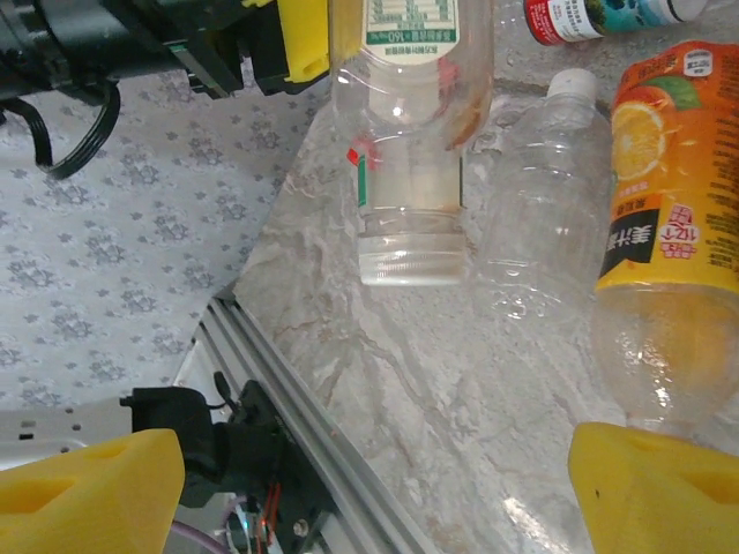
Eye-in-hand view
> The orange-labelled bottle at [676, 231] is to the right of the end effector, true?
Yes
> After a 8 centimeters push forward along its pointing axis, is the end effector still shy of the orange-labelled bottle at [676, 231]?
Yes
